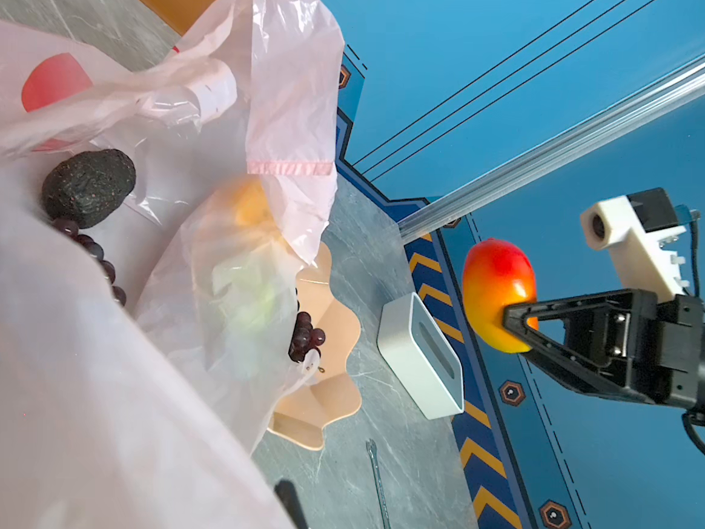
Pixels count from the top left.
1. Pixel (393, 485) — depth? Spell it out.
Fifty-seven centimetres
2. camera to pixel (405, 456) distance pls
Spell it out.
Sixty-three centimetres
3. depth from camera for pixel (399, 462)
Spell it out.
Sixty-one centimetres
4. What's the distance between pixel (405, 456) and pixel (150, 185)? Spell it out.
Fifty-one centimetres
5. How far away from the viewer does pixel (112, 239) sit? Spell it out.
Thirty-two centimetres
